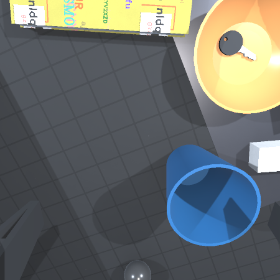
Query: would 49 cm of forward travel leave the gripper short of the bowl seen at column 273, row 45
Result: nope
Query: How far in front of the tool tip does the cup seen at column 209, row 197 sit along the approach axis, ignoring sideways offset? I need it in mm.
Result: 139
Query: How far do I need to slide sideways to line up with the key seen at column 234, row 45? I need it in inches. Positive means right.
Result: 3.9
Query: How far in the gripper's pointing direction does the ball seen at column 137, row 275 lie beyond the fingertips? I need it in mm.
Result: 129
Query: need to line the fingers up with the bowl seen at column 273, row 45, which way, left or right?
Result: right
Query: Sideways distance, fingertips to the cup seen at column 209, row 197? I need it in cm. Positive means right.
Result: 8.0
